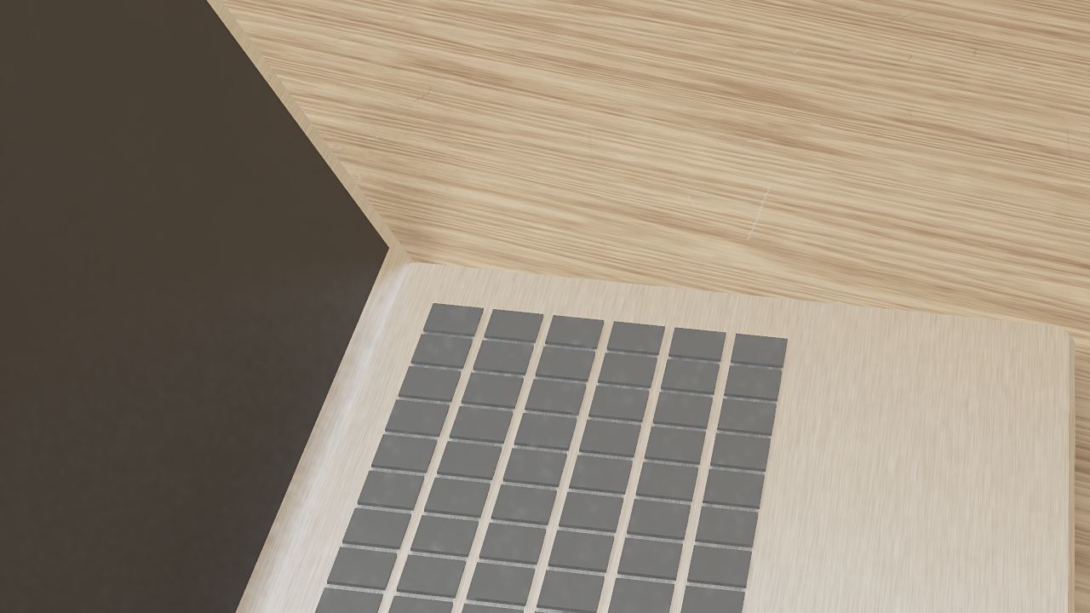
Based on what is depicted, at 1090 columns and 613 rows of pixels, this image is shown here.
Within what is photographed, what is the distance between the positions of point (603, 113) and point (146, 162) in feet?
0.893

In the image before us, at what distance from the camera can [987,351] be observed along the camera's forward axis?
34.64 inches

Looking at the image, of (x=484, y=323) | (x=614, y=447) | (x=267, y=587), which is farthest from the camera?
(x=484, y=323)

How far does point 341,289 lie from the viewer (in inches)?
34.27

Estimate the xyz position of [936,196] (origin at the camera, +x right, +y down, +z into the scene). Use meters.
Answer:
(0.135, -0.038, 0.991)

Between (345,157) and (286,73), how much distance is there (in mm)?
71

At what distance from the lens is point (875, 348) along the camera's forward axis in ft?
2.886

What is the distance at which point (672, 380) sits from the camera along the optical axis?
0.859 meters

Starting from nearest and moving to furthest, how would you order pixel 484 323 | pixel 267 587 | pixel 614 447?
pixel 267 587 < pixel 614 447 < pixel 484 323

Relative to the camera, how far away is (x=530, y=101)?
3.433ft

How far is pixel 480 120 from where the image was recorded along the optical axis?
103.3cm

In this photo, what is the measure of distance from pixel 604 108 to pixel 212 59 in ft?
0.713

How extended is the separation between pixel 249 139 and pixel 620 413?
0.139m

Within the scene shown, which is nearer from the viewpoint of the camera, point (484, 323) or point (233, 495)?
point (233, 495)

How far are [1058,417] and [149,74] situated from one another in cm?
28.5

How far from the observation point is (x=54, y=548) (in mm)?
688

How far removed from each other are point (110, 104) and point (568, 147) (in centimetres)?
25.2

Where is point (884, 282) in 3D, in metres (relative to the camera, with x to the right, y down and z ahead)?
(0.111, -0.008, 0.939)

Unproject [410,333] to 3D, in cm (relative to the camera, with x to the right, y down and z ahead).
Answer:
(-4.1, 0.8, 88.2)

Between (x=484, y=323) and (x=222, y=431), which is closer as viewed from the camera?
(x=222, y=431)

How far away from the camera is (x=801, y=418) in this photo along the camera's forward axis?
84.5cm

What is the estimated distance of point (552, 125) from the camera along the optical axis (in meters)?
1.030
